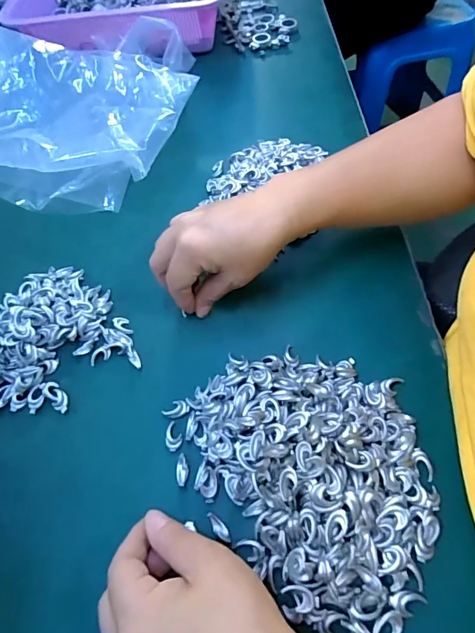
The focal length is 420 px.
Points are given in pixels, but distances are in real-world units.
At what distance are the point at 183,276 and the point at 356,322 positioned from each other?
149 millimetres

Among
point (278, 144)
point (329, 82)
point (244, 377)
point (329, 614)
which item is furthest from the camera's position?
point (329, 82)

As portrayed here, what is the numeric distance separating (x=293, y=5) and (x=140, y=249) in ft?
1.596

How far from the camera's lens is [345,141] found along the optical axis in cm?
44.0

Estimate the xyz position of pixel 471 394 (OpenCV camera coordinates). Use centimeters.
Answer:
(13.3, 4.3, 24.3)

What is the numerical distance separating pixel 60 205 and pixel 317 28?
0.440 m

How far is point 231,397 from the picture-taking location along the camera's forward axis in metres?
0.317

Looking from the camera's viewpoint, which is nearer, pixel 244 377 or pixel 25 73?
pixel 244 377

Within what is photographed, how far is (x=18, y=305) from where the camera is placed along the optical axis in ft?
1.211

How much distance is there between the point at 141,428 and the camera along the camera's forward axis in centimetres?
33.0

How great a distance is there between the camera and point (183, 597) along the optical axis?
0.229m

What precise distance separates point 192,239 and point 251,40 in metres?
0.424

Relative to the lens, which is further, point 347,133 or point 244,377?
point 347,133

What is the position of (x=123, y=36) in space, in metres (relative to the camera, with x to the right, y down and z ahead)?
(-0.146, -0.357, 0.488)

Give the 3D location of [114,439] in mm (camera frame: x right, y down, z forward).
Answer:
(-91, 89, 327)

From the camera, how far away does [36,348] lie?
0.352m

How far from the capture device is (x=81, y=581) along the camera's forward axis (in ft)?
0.945

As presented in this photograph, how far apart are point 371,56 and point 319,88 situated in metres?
0.688

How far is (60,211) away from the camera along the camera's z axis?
0.439 m

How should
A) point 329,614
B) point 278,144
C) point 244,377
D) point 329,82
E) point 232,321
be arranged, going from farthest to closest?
1. point 329,82
2. point 278,144
3. point 232,321
4. point 244,377
5. point 329,614

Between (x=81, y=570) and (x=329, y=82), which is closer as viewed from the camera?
(x=81, y=570)

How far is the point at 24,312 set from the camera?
14.37 inches

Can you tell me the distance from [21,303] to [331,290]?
273mm
